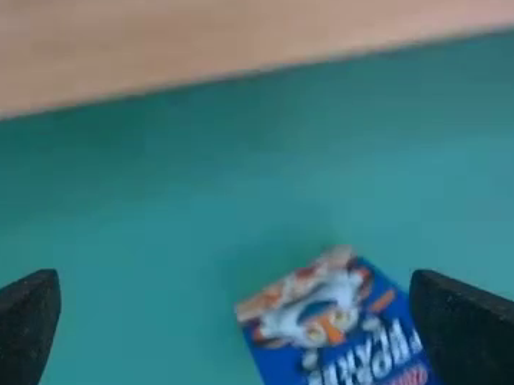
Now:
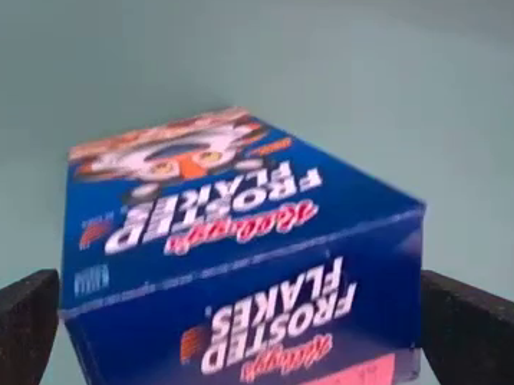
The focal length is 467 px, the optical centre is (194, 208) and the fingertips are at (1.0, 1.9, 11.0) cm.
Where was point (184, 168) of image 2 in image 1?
[328, 333]
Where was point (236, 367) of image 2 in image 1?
out of view
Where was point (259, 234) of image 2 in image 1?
out of view
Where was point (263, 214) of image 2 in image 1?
[394, 381]
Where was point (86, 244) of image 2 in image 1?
out of view
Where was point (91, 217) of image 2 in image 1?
out of view
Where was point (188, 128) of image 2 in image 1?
[314, 279]
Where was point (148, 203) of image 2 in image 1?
[317, 373]
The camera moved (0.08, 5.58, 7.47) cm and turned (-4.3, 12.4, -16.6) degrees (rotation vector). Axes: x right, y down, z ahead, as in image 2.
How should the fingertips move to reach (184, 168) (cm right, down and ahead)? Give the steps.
Same point in image 1: (328, 333)
Lens distortion: small
Without the rotation = (328, 333) rotated by (4.3, -12.4, 16.6) degrees = (189, 311)
Shift in y = 311 - 168 = 143 px
Pixels from centre = 311 - 208 = 103 px
Depth = (focal length * move down - pixels from centre * move ahead) / shift = (467 * 5.58 - 103 * 7.47) / 143 = (2605.86 - 769.41) / 143 = 1836.45 / 143 = 12.8 cm
Right of the camera = (x - centre x) * depth / focal length = (184 - 194) * 12.8 / 467 = -0.3 cm
Down from the camera = (y - centre y) * depth / focal length = (168 - 208) * 12.8 / 467 = -1.1 cm
Offset = (right, down, depth) - fingertips = (-0.3, -1.1, 12.8) - (1.0, 1.9, 11.0) = (-1.3, -3.0, 1.8) cm
Between the fingers? no
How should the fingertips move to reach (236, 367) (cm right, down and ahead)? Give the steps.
Same point in image 1: out of view, so can't triangulate
Depth ~ 9.0 cm
Right of the camera = (x - centre x) * depth / focal length = (236 - 194) * 9.0 / 467 = 0.8 cm
Down from the camera = (y - centre y) * depth / focal length = (367 - 208) * 9.0 / 467 = 3.1 cm
Offset = (right, down, depth) - fingertips = (0.8, 3.1, 9.0) - (1.0, 1.9, 11.0) = (-0.2, 1.2, -2.0) cm
Between the fingers? yes
